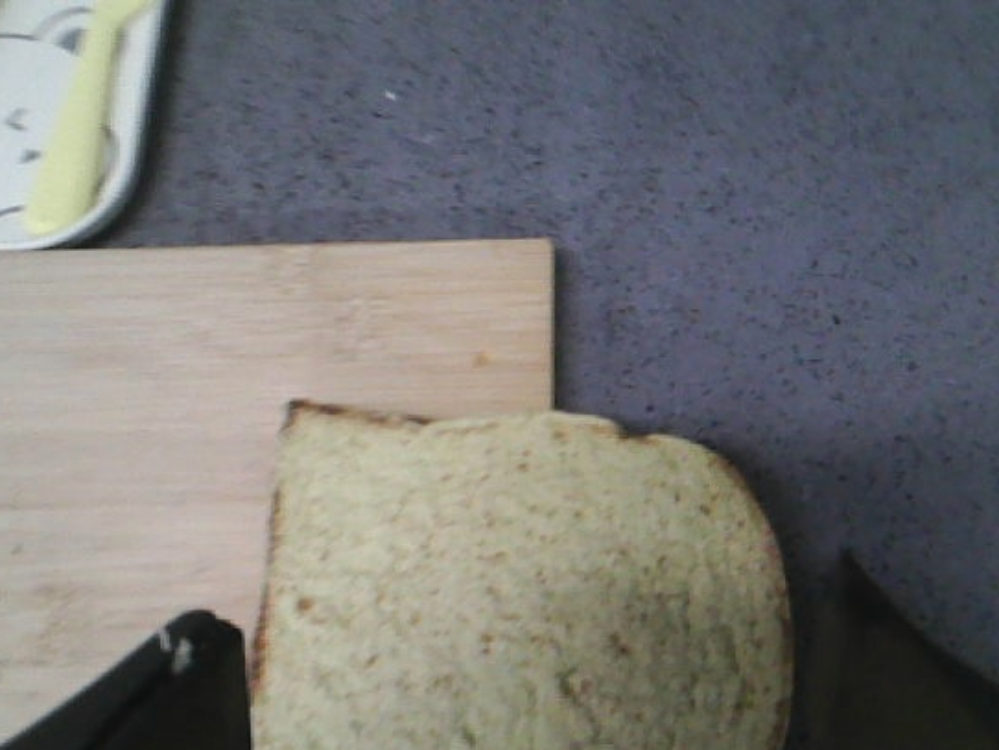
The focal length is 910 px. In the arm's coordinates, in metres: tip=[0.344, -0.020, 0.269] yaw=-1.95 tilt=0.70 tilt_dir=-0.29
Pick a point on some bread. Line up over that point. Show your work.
Bread: at (524, 649)
Going straight down, the gripper lands at: (564, 704)
Error right in the picture ≈ -0.010 m
Error up in the picture ≈ 0.014 m
Picture right, in the arm's axes = (cos(yaw), sin(yaw)) = (cos(-1.95), sin(-1.95)) = (-0.370, -0.929)
Picture up, in the arm's axes = (-sin(yaw), cos(yaw)) = (0.929, -0.370)
Move = error right × picture right + error up × picture up = -0.010 × (-0.370, -0.929) + 0.014 × (0.929, -0.370) = (0.017, 0.004) m
New position = tip + move = (0.344, -0.020) + (0.017, 0.004) = (0.361, -0.016) m
Length of the move = √(0.017² + 0.004²) = 0.017 m
Already lined up (within 0.02 m)? 0.017 < 0.02, so yes
